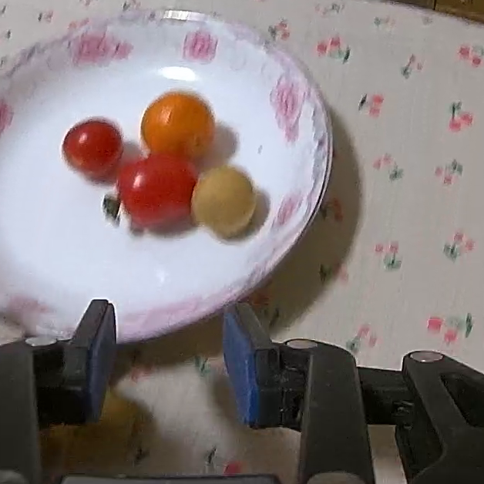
- I'm curious how wide the small orange fruit at pixel [176, 125] is. Tell me briefly.
- Around 33 mm across.
- depth of the white floral plate
Answer in a sentence.
- I'd estimate 263 mm.
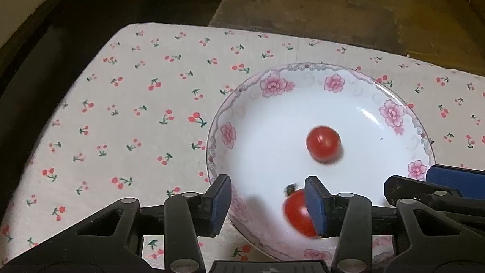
- I'm curious how wide the small round tomato at pixel [322, 141] is. Tell me briefly.
- Around 28 mm across.
- depth of the small round tomato at pixel [322, 141]
Answer in a sentence.
- I'd estimate 221 mm.
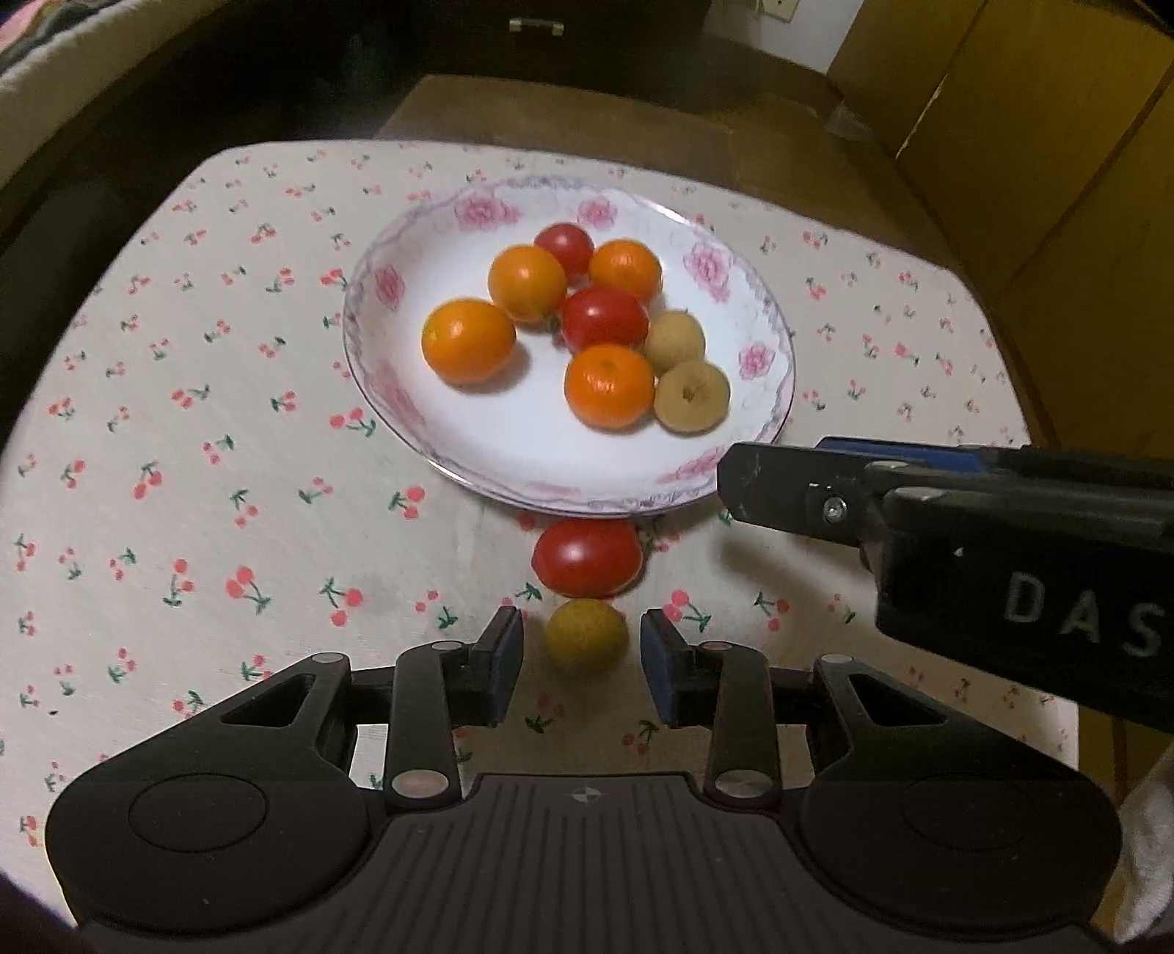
- I'm curious how wide the orange at pixel [609, 382] is. Tell me briefly.
- Around 34 mm across.
- depth of the cherry-print cloth
Answer in a sentence.
- I'd estimate 174 mm.
